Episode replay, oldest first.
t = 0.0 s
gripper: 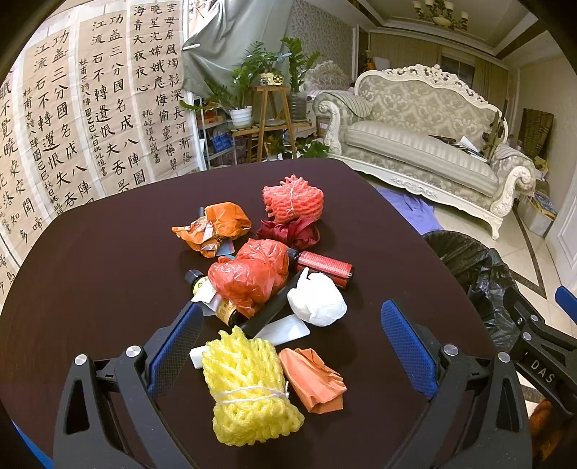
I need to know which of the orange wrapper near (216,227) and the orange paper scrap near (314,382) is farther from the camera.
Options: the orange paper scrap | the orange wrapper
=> the orange wrapper
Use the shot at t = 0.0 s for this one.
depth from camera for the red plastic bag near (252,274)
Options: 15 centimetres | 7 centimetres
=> 15 centimetres
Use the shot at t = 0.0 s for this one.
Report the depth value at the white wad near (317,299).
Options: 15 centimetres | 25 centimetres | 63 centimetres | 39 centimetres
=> 15 centimetres
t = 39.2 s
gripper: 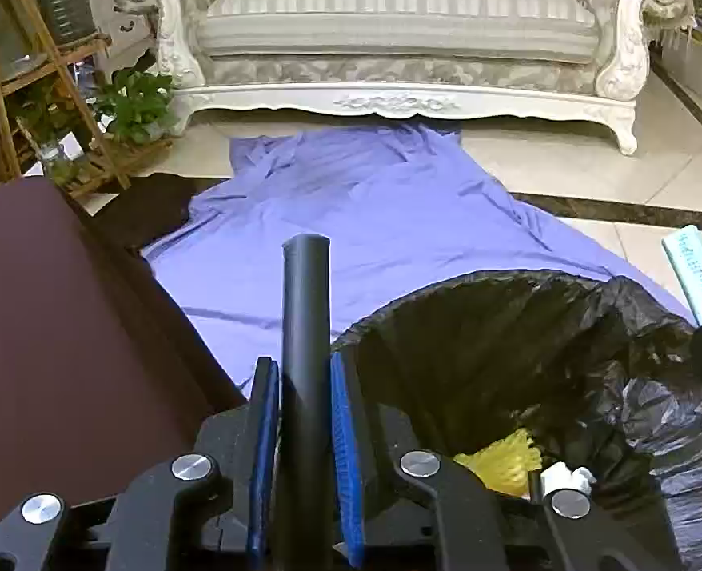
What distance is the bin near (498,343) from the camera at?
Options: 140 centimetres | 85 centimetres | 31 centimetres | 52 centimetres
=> 31 centimetres
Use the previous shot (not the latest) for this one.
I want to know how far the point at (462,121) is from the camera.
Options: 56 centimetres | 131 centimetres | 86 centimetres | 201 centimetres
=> 131 centimetres
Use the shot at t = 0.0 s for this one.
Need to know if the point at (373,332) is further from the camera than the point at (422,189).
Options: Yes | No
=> No
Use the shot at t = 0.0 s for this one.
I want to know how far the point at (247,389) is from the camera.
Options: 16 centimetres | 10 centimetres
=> 10 centimetres
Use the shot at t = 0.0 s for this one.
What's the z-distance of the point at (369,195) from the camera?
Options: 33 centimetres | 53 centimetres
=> 33 centimetres
